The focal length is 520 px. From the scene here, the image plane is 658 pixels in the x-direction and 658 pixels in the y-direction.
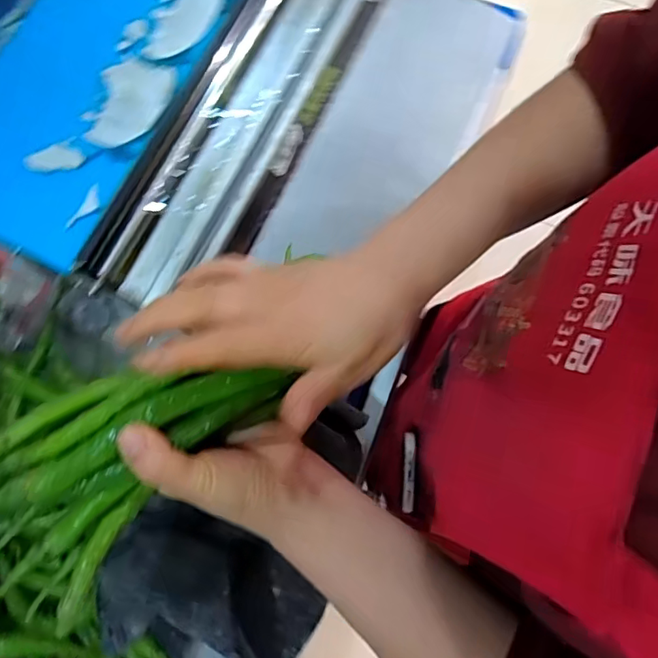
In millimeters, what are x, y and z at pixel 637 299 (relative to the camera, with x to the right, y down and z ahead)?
(118, -13, 211)

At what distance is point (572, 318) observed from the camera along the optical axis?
240mm

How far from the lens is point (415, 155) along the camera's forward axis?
0.548 meters

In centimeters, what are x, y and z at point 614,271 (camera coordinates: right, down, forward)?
(11.9, -2.6, 22.8)

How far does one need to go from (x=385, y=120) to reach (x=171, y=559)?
0.456 metres

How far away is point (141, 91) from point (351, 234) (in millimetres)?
246

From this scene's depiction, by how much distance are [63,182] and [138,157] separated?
0.225ft

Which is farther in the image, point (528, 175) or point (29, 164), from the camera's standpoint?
point (29, 164)

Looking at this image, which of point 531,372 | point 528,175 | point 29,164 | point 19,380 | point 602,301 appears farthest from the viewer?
point 19,380

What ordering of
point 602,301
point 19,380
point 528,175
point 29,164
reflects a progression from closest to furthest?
point 602,301 < point 528,175 < point 29,164 < point 19,380

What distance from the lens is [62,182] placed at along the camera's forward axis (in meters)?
0.428

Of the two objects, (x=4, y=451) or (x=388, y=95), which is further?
(x=388, y=95)

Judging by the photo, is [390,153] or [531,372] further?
[390,153]

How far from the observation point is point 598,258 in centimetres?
23.9

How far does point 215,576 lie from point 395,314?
229mm

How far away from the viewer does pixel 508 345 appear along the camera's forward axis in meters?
0.291

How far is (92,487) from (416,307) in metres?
0.198

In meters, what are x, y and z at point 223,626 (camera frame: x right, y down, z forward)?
(-0.070, 0.189, 0.352)

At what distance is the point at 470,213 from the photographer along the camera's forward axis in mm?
312

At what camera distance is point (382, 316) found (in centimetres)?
28.7

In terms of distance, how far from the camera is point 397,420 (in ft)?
2.109

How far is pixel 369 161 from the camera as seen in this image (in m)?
0.533

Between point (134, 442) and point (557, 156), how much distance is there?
284mm
